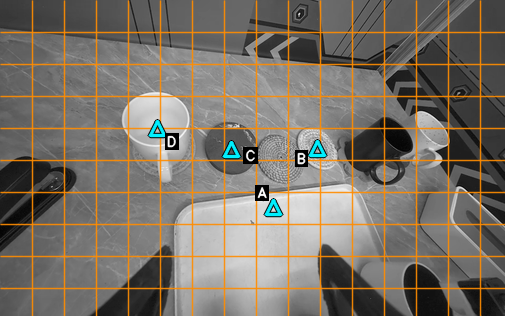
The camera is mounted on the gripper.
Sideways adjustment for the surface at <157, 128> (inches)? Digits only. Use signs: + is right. -5.8
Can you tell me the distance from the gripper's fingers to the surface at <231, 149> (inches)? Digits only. 10.7
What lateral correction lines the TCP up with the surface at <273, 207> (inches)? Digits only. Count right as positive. +2.1
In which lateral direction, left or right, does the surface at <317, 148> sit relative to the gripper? right
